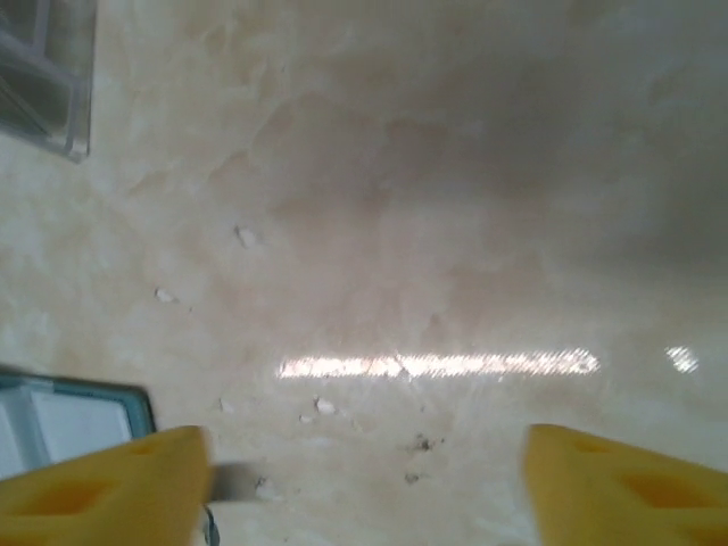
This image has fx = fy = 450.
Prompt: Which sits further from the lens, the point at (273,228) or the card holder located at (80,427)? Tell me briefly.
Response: The card holder located at (80,427) is the farther one.

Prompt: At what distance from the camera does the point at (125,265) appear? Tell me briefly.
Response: Its depth is about 19.1 centimetres.

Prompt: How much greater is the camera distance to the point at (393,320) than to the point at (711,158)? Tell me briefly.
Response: 4.2 centimetres farther.

